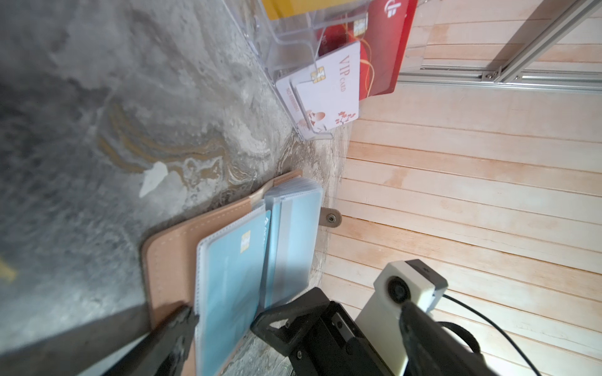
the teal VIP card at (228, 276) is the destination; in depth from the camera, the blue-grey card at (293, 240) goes closer
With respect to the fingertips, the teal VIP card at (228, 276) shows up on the left side of the frame.
